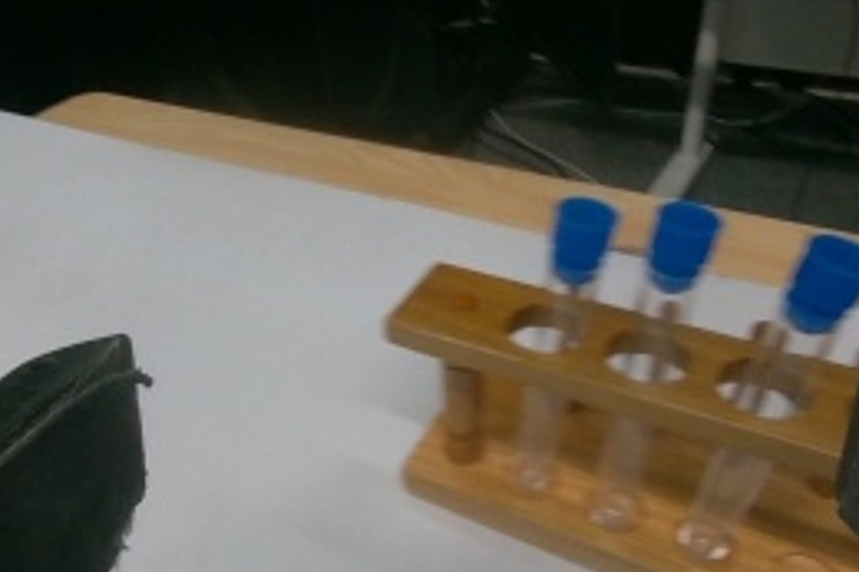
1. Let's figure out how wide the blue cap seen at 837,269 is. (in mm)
13 mm.
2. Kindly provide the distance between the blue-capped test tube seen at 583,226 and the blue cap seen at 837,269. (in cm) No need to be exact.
6 cm.
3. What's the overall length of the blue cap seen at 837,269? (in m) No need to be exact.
0.02 m.
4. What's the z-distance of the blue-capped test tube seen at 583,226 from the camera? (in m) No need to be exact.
0.18 m.
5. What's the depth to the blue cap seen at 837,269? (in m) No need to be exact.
0.16 m.
